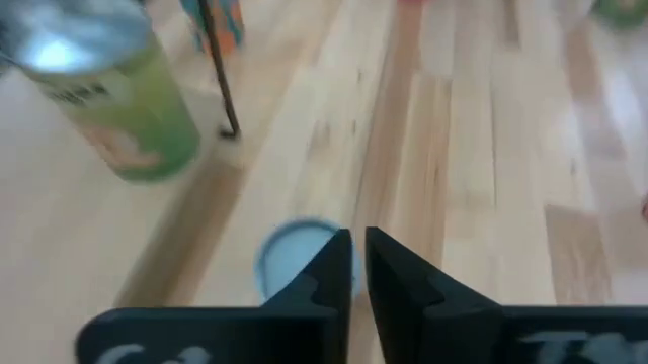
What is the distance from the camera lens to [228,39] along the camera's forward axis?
1.188ft

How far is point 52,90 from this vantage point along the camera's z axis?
0.155 meters

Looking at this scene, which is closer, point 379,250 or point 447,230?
point 379,250

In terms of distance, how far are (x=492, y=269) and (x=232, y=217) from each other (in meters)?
0.209

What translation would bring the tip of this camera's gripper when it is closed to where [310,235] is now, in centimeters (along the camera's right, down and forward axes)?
(-2.1, 1.2, 9.9)

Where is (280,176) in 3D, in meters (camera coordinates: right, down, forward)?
(-0.041, -0.008, 0.290)

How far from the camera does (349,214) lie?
273 millimetres

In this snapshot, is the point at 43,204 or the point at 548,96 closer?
the point at 43,204

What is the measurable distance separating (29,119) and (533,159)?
1.432ft

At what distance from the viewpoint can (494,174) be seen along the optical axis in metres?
0.302

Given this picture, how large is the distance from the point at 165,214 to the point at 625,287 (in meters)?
0.344

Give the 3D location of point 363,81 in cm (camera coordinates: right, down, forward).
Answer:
(4.0, -11.5, 36.0)

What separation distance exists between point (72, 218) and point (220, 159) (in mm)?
119

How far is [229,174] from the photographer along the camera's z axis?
11.32 inches

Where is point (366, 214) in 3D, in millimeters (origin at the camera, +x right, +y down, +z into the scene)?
(32, 24, 274)

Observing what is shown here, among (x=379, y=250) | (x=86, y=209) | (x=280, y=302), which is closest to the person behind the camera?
(x=280, y=302)

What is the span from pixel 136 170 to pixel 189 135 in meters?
0.041

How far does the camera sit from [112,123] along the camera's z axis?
0.581ft

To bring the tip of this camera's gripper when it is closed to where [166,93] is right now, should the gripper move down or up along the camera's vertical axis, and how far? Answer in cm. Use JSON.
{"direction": "up", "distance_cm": 7.3}

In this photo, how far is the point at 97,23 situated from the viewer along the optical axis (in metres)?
0.167

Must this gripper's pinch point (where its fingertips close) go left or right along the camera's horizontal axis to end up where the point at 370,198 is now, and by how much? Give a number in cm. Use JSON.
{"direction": "right", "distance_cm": 2.7}

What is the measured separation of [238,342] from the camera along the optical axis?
0.118 feet

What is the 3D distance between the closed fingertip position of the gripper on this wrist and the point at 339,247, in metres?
0.023

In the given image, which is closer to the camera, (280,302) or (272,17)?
(280,302)

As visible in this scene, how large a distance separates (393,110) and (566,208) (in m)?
0.181

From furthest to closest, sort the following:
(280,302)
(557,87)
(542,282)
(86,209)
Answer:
(557,87) → (542,282) → (86,209) → (280,302)

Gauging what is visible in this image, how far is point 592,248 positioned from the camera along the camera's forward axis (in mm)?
267
